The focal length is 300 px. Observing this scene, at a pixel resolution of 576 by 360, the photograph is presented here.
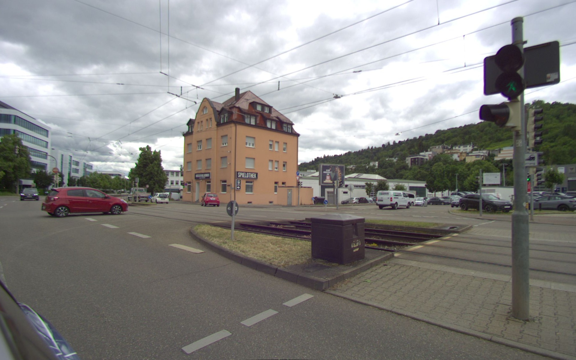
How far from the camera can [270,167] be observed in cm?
4876

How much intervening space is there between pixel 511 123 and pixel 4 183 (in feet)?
319

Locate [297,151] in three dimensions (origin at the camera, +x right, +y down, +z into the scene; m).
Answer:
(2.52, -4.65, 53.14)

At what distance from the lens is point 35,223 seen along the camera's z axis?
12.7 meters

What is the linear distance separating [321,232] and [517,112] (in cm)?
957

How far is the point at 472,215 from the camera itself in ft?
74.6

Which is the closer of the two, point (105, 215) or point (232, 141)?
point (105, 215)

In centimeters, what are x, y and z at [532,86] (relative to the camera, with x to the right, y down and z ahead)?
(263, -95, 317)

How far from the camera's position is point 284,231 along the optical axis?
11297mm

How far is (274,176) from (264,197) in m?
3.91

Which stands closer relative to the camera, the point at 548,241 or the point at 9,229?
the point at 548,241

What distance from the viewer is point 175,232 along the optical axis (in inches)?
403

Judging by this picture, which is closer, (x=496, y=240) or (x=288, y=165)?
(x=496, y=240)

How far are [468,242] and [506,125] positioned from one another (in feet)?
21.9

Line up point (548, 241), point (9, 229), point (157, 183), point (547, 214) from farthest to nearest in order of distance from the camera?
point (157, 183), point (547, 214), point (9, 229), point (548, 241)

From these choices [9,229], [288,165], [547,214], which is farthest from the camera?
[288,165]

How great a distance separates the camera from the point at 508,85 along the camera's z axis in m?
3.64

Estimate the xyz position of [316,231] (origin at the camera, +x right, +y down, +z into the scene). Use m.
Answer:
(1.39, 2.12, 12.51)

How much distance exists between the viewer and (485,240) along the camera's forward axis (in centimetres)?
931

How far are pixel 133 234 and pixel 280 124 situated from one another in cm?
4277

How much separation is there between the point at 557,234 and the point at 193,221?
14560 millimetres

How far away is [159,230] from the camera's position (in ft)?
35.0

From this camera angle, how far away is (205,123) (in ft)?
159
